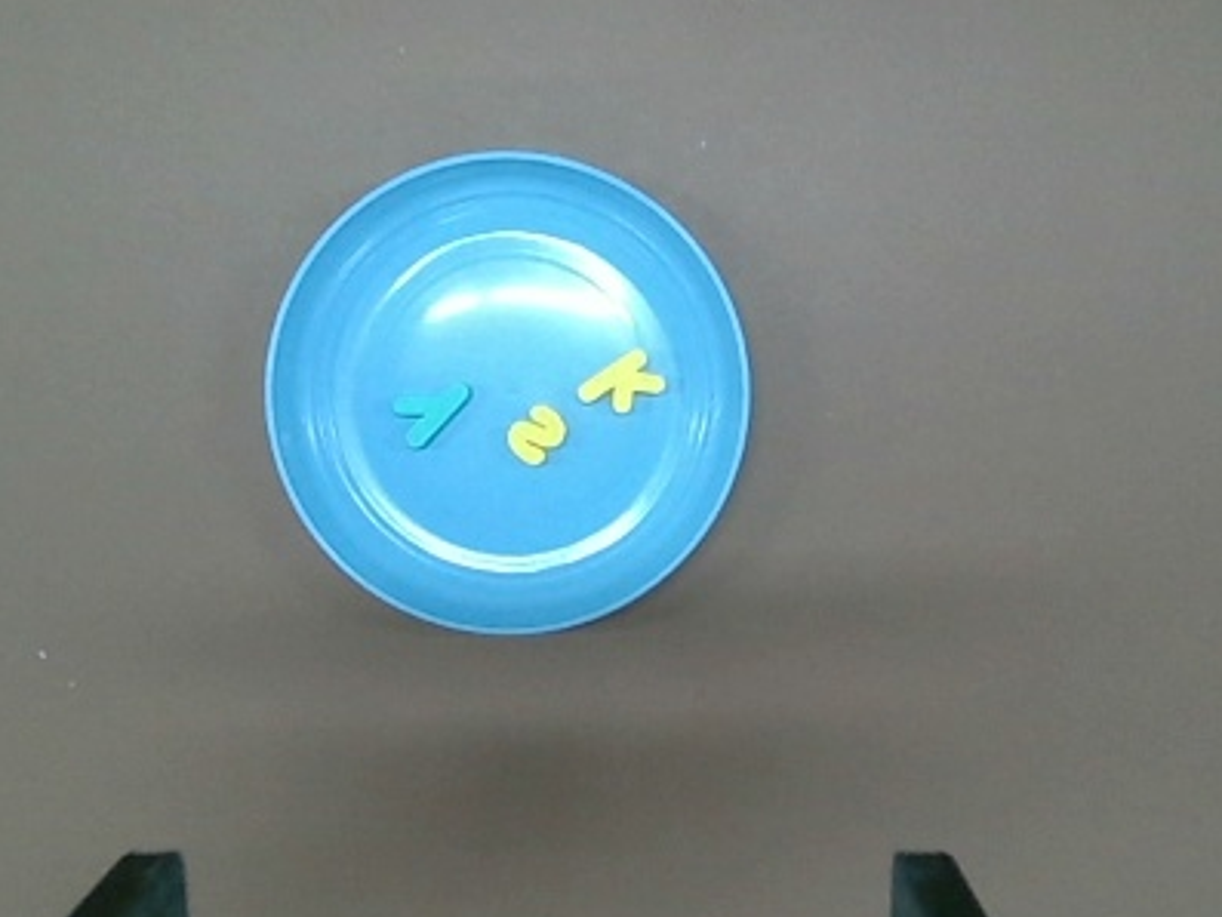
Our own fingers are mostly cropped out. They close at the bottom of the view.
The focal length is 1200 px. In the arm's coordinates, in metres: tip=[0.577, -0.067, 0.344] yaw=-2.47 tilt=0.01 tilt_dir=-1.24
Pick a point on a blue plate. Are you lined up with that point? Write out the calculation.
Blue plate: at (509, 389)
Spot straight below the gripper: (594, 506)
Gap right in the picture ≈ -0.035 m
Gap up in the picture ≈ 0.049 m
Picture right, in the arm's axes = (cos(yaw), sin(yaw)) = (cos(-2.47), sin(-2.47)) = (-0.783, -0.622)
Picture up, in the arm's axes = (-sin(yaw), cos(yaw)) = (0.622, -0.783)
Move = gap right · picture right + gap up · picture up = -0.035 · (-0.783, -0.622) + 0.049 · (0.622, -0.783) = (0.058, -0.017) m
Target = tip + move = (0.577, -0.067) + (0.058, -0.017) = (0.635, -0.084) m
Distance to move = √(0.058² + (-0.017)²) = 0.060 m
Lined up (within 0.02 m)? 0.060 ≥ 0.02, so no
